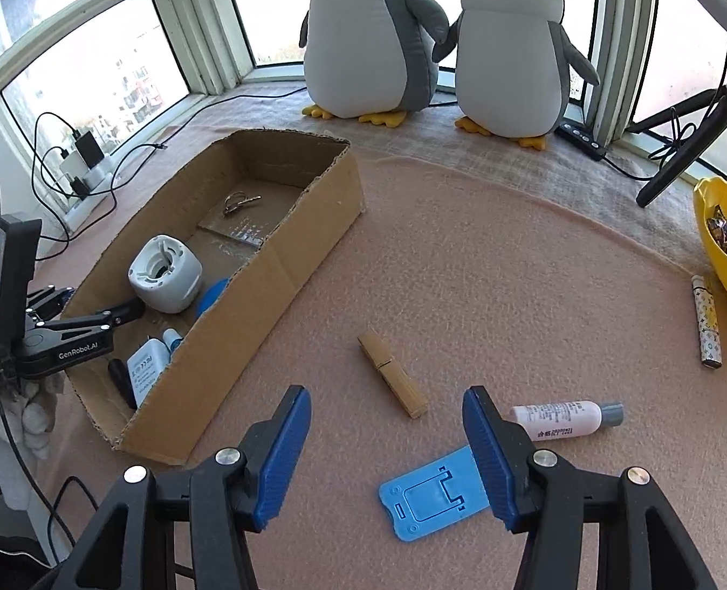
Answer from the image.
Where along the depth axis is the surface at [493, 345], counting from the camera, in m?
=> Roughly 0.194 m from the viewpoint.
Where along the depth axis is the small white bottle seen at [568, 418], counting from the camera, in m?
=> Roughly 0.143 m from the viewpoint.
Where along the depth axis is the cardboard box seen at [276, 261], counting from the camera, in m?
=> Roughly 0.200 m from the viewpoint.
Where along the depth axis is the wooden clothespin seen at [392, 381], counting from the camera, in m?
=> Roughly 0.182 m from the viewpoint.
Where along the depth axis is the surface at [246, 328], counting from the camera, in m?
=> Roughly 0.199 m from the viewpoint.
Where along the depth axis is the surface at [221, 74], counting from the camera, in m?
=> Roughly 0.557 m from the viewpoint.
